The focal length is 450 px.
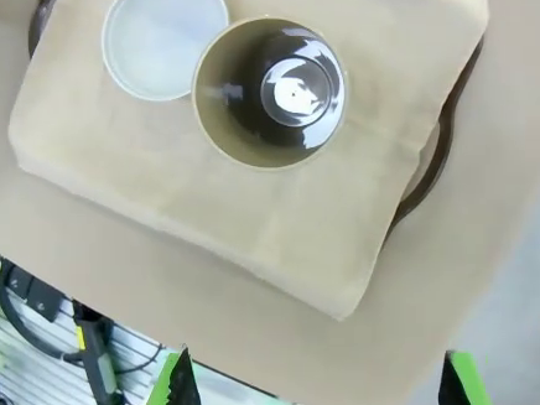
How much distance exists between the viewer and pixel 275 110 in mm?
360

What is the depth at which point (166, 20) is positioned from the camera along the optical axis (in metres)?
0.37

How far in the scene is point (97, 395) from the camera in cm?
65.9

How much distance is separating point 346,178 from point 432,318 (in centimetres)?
17.5

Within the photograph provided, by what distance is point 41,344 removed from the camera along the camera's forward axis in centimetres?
70.5

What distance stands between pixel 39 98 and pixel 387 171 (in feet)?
1.16

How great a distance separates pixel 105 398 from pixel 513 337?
1.39 metres

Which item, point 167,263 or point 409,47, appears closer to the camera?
point 409,47

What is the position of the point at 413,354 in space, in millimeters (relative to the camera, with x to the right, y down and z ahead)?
(153, 164, 447)

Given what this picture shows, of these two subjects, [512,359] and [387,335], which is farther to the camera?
[512,359]

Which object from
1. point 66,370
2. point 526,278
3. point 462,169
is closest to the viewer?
point 462,169

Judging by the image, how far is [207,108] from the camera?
0.882ft

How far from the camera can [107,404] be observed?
0.66 metres

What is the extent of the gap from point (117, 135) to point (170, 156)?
0.196ft

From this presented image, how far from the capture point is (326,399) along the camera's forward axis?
1.573 feet

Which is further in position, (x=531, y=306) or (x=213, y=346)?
(x=531, y=306)

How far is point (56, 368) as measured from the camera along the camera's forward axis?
72.0 cm

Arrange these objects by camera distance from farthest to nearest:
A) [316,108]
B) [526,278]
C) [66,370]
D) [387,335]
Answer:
[526,278], [66,370], [387,335], [316,108]

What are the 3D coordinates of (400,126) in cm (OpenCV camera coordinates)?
(11.4, -6.8, 38.2)

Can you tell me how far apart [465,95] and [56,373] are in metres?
0.78

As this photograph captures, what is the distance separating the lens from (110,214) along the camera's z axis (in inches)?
18.13

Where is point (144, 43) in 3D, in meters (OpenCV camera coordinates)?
(-0.114, -0.142, 0.377)

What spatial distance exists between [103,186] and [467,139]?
0.35 meters
